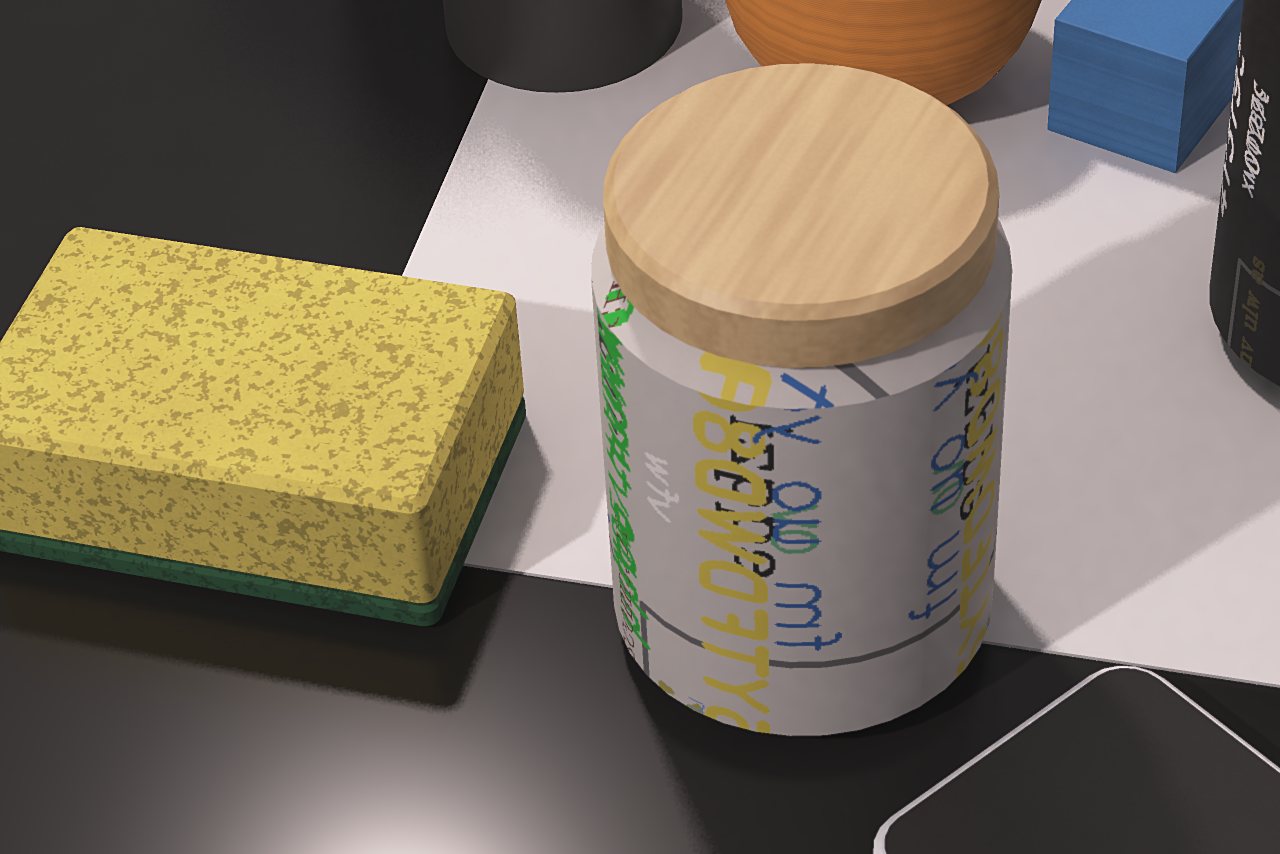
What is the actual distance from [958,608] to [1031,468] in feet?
0.237

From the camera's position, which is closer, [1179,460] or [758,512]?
[758,512]

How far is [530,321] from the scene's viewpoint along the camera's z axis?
0.688 metres

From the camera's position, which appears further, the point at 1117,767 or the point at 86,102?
the point at 86,102

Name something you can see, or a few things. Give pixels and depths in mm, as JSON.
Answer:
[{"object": "jar", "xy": [802, 395], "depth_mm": 529}]

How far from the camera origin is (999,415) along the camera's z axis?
566 millimetres

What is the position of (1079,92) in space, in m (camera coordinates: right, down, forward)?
(0.103, -0.079, 0.716)

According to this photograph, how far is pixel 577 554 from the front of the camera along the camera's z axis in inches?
25.03

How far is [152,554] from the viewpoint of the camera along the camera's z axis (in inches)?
24.76

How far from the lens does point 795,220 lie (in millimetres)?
534

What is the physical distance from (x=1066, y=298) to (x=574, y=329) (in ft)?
0.365

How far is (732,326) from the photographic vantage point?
522 millimetres

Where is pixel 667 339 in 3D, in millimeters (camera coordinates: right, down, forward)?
(5, -15, 536)

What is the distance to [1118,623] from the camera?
61.6 centimetres

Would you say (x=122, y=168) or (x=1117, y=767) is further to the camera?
(x=122, y=168)

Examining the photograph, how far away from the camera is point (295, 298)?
2.107ft

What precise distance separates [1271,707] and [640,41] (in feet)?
0.799
